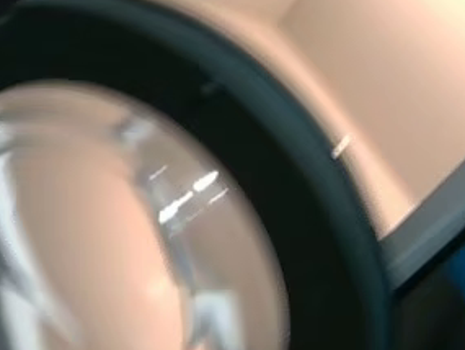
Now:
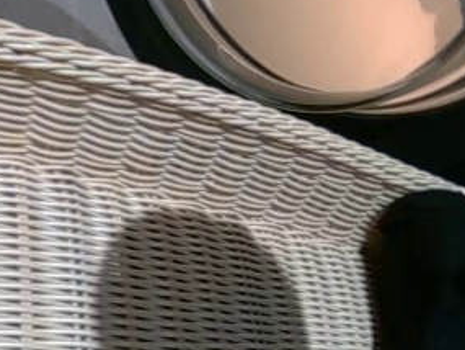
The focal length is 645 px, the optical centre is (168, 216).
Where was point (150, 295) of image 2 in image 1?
out of view
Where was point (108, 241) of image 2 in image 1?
out of view
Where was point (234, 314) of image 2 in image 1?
out of view
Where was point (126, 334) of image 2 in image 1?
out of view
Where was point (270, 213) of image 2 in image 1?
out of view
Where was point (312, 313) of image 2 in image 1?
out of view
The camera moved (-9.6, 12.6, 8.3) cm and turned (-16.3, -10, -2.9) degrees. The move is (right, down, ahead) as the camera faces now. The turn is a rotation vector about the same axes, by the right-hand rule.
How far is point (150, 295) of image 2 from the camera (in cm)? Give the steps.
Match in image 1: out of view, so can't triangulate
Depth by eye ≈ 30.1 cm
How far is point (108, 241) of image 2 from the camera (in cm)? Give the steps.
Match in image 1: out of view, so can't triangulate
Depth by eye ≈ 29.7 cm
